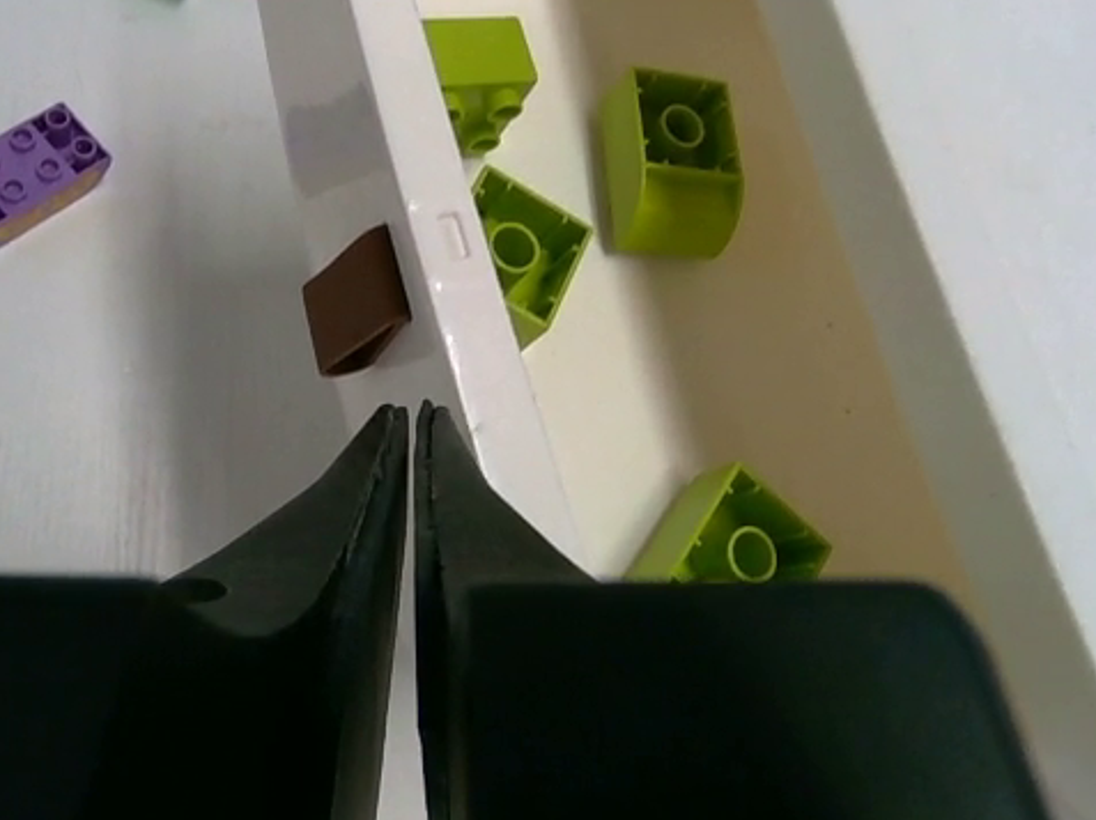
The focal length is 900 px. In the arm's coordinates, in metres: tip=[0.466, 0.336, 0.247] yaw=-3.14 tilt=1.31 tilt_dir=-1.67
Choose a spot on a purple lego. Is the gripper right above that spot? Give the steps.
Purple lego: at (19, 178)
Spot straight below the gripper: (216, 586)
Offset right in the picture ≈ -0.095 m
Offset up in the picture ≈ 0.144 m
Picture right, in the arm's axes = (cos(yaw), sin(yaw)) = (cos(-3.14), sin(-3.14)) = (-1.000, -0.002)
Picture up, in the arm's axes = (-sin(yaw), cos(yaw)) = (0.002, -1.000)
Move = offset right × picture right + offset up × picture up = -0.095 × (-1.000, -0.002) + 0.144 × (0.002, -1.000) = (0.095, -0.144) m
New position = tip + move = (0.466, 0.336) + (0.095, -0.144) = (0.561, 0.192) m
Distance to move = √(0.095² + (-0.144)²) = 0.173 m
Lined up (within 0.02 m)? 0.173 ≥ 0.02, so no
